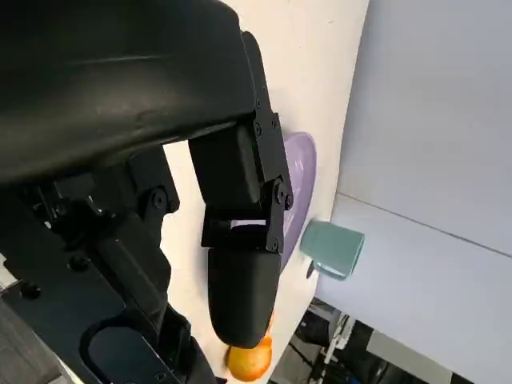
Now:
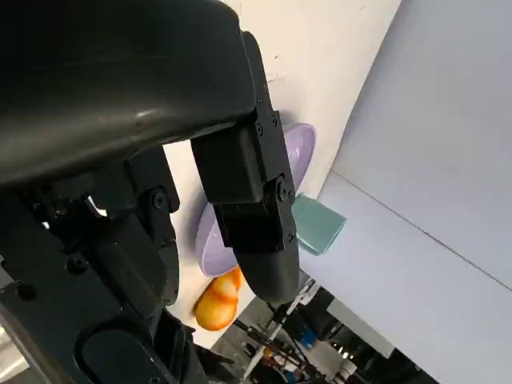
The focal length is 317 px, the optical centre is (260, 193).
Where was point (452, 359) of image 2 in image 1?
out of view
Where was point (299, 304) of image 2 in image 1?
[336, 350]
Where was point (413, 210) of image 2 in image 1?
[431, 211]
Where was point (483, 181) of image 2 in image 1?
[494, 164]
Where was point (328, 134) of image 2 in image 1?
[327, 152]
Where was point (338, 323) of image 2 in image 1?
[383, 362]
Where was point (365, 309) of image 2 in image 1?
[408, 333]
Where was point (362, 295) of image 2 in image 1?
[401, 318]
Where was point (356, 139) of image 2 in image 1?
[355, 154]
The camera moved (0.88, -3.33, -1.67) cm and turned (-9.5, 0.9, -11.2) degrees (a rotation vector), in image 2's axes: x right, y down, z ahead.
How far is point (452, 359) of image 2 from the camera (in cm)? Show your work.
Match in image 1: out of view, so can't triangulate
Depth ≈ 72.4 cm
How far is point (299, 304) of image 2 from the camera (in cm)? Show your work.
Match in image 1: (336, 350)
Lens distortion: small
Without the rotation = (336, 350) rotated by (9.5, -0.9, 11.2) degrees = (301, 299)
Shift in y = 299 − 304 = -5 px, too small to triangulate
Depth ≈ 224.7 cm
